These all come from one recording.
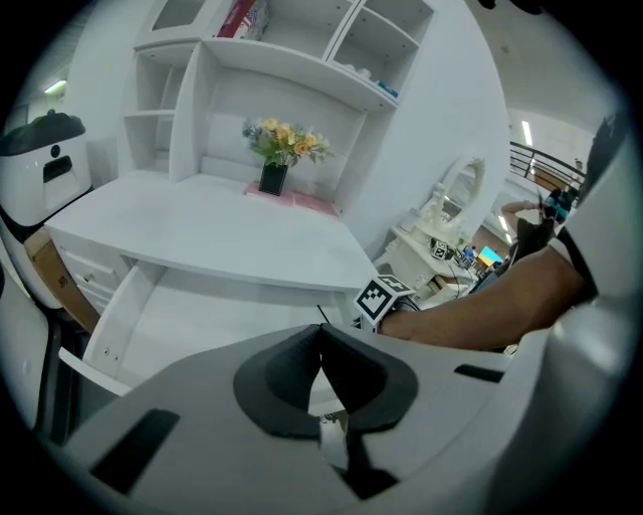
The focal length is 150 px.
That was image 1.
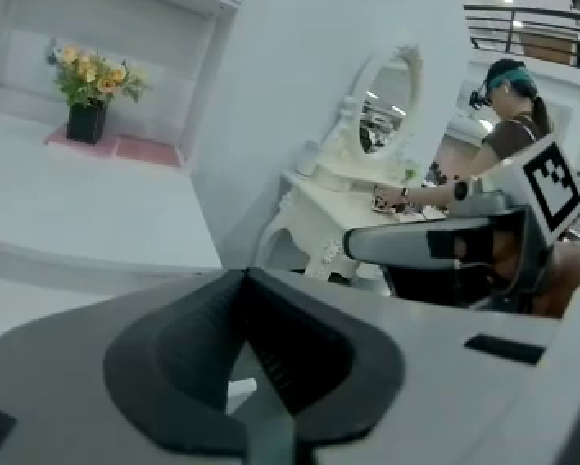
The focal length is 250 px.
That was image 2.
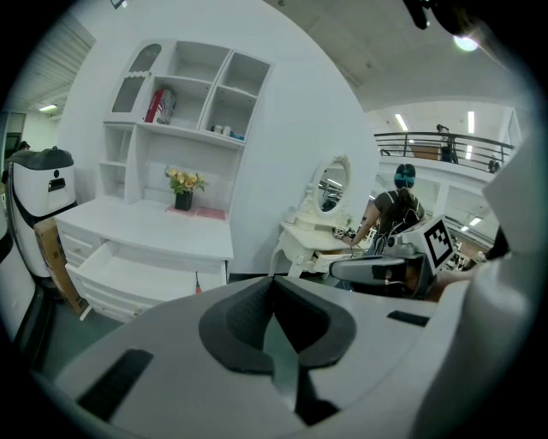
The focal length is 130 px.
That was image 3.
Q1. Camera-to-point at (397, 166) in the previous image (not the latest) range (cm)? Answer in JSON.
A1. {"value_cm": 156.2}

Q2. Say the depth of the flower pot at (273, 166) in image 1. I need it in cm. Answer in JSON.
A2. {"value_cm": 51.5}

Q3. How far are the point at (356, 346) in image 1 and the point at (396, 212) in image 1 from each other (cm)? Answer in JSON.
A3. {"value_cm": 110.6}

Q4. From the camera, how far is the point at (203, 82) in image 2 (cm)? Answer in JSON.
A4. {"value_cm": 63.5}

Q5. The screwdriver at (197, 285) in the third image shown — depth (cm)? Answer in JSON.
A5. {"value_cm": 45.2}

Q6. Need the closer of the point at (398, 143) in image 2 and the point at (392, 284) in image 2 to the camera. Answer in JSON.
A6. {"value": "point at (392, 284) in image 2"}

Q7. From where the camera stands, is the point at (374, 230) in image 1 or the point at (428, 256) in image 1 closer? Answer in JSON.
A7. {"value": "point at (428, 256) in image 1"}

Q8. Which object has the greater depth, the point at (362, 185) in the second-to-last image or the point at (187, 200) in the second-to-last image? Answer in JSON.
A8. {"value": "point at (362, 185) in the second-to-last image"}

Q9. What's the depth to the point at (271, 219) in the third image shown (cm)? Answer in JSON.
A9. {"value_cm": 125.3}

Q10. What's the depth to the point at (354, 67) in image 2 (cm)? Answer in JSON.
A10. {"value_cm": 102.4}

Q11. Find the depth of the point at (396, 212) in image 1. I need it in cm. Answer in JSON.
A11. {"value_cm": 99.0}

